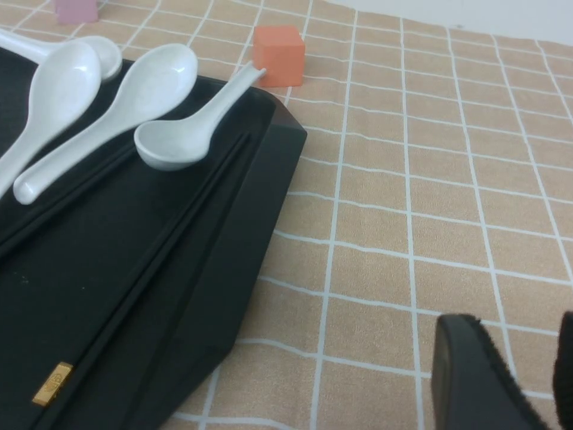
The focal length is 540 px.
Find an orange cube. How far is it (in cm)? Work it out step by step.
Pixel: (277, 40)
Endpoints: (279, 26), (279, 86)
Span in pixels = 86 − 26 = 60 px
Real span ≈ 4.7 cm
Depth = focal length × real span / span in pixels = 540 × 4.7 / 60 = 42.3 cm
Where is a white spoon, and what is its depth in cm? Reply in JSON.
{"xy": [67, 75], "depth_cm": 37.6}
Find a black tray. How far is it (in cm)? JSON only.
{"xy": [49, 279], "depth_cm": 28.1}
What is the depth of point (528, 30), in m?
0.555
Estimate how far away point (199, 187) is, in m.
0.338
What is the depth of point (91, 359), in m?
0.248
